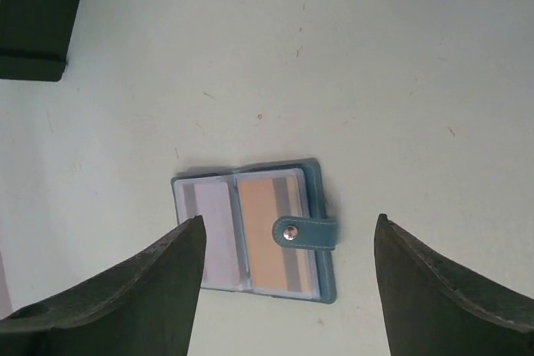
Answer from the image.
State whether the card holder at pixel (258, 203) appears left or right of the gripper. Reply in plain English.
To center on the card holder, the arm must translate left.
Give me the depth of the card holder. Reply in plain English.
Seen from the camera, the card holder lies at a depth of 33.0 cm.
